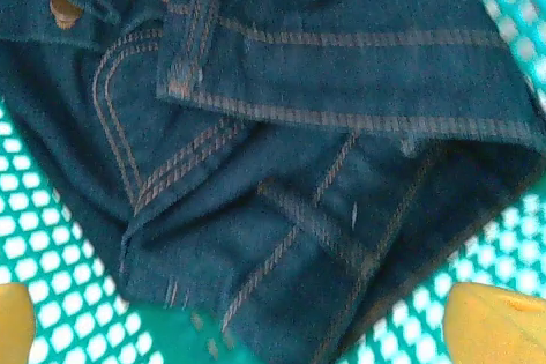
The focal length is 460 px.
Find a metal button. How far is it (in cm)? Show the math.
Pixel: (66, 13)
Edges: (49, 5), (75, 20)
Span in pixels = sqrt((75 - 49)^2 + (20 - 5)^2) = 30 px
Actual span: about 1.5 cm
Distance from the camera = focal length * actual span / span in pixels = 460 * 1.5 / 30 = 23.0 cm
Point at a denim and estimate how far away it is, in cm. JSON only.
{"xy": [271, 146], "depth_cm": 20.0}
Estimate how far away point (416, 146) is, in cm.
20.8
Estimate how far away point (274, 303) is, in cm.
17.9
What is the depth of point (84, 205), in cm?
21.7
